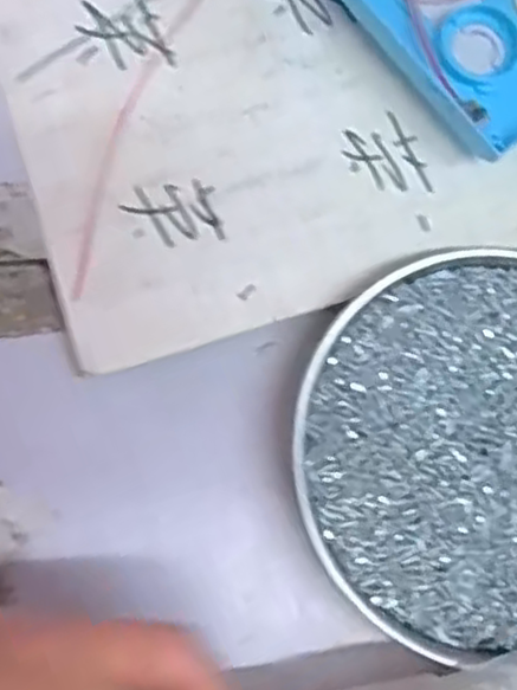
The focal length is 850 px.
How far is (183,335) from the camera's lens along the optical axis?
30.5 cm

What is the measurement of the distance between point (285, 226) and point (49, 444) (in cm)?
11.5

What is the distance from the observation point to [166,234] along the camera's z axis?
31.2 cm

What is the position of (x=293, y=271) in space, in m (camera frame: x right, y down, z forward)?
(0.013, -0.027, 0.309)

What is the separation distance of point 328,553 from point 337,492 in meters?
0.020

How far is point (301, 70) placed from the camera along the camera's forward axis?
1.075 feet

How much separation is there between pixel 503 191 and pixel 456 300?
0.168 feet

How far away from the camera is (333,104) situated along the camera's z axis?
1.066 ft

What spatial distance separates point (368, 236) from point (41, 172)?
0.404 feet

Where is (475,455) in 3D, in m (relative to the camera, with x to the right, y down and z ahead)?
(0.076, 0.038, 0.298)

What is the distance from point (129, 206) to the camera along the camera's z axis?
0.313 metres

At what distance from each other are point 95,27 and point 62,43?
1.4cm

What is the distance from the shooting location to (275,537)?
0.307 metres

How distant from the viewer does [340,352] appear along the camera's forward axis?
294 millimetres

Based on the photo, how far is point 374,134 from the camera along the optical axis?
1.057 ft

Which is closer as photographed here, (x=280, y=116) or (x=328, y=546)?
(x=328, y=546)

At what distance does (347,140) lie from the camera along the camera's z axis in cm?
32.2

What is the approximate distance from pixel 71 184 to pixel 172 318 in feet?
0.209

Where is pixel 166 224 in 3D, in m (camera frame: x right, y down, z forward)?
(-0.034, -0.044, 0.312)
